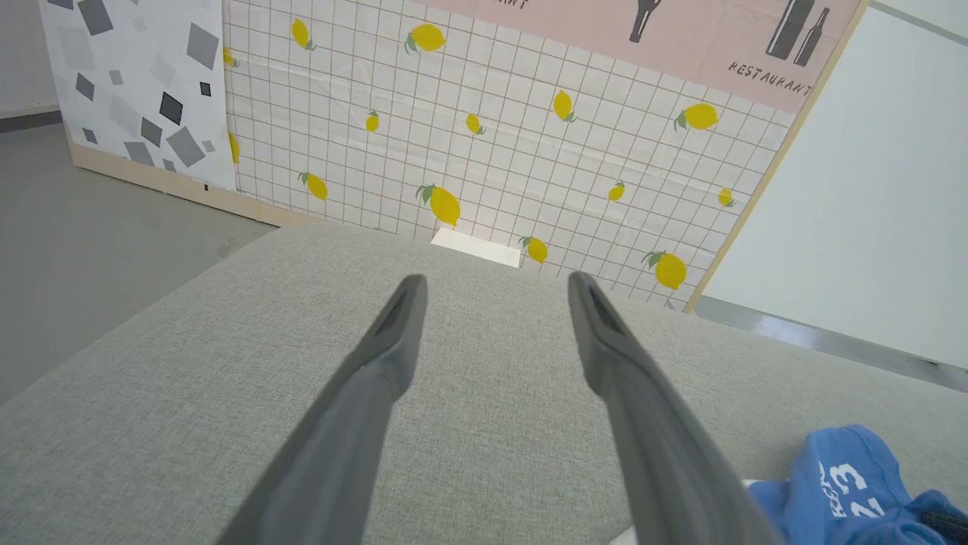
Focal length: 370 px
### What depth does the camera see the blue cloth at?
About 23.1 cm.

